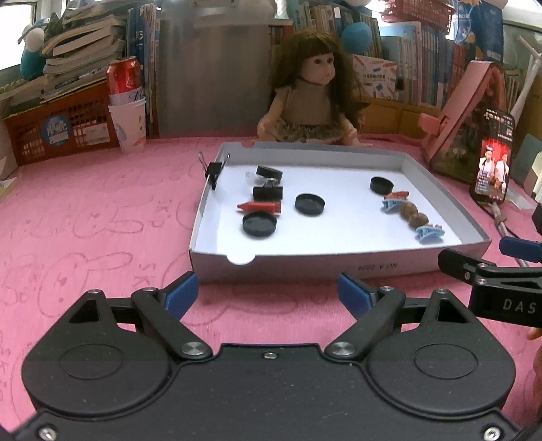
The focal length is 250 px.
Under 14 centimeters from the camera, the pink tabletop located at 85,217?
no
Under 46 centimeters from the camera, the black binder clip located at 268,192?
yes
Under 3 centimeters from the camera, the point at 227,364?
no
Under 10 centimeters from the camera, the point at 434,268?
no
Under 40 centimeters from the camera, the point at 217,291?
yes
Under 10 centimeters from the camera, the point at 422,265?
no
